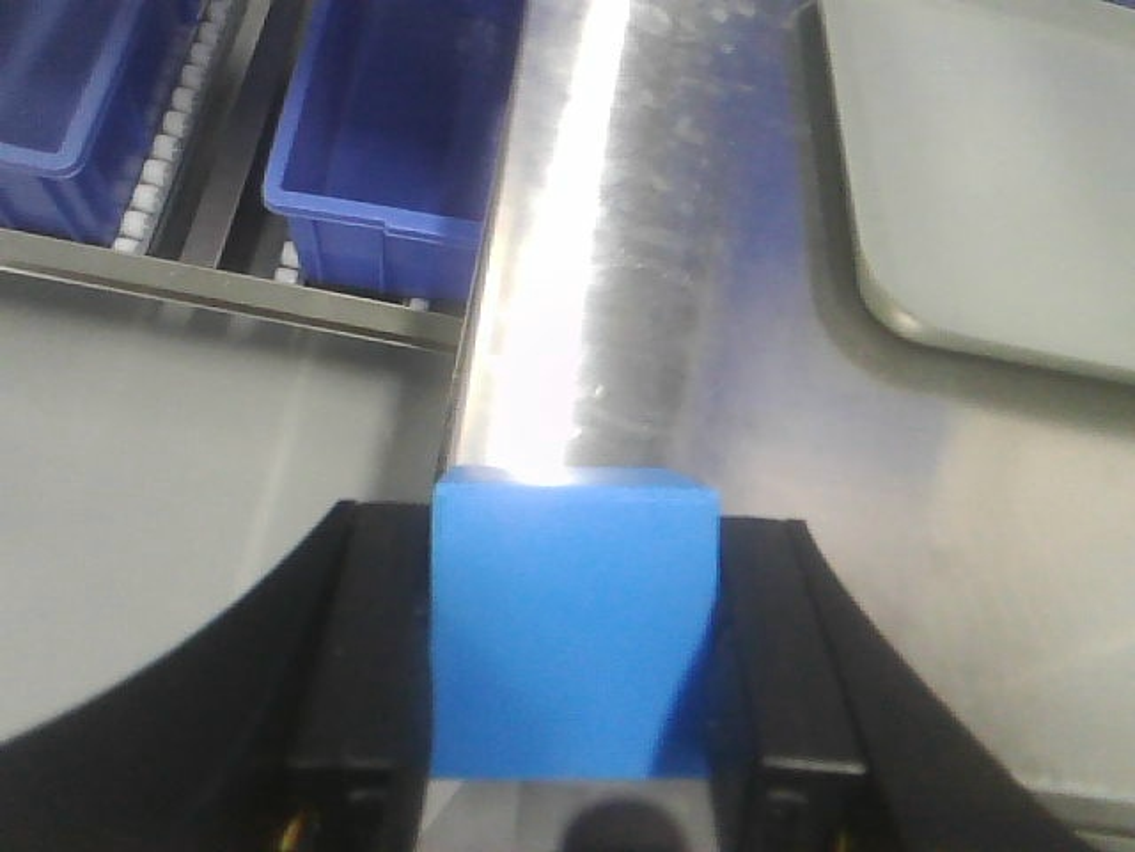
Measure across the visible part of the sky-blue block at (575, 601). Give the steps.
True span ≈ 3.5 cm
Endpoints: (575, 483), (575, 780)
Apparent span = 780 - 483 = 297 px
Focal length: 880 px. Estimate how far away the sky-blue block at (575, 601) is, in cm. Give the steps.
Distance = focal length × true span / apparent span = 880 × 3.5 / 297 = 10.4 cm
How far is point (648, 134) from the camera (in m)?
0.350
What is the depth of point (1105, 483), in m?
0.304
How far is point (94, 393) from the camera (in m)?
1.094
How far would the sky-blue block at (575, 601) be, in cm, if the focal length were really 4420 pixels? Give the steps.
Distance = focal length × true span / apparent span = 4420 × 3.5 / 297 = 52.1 cm
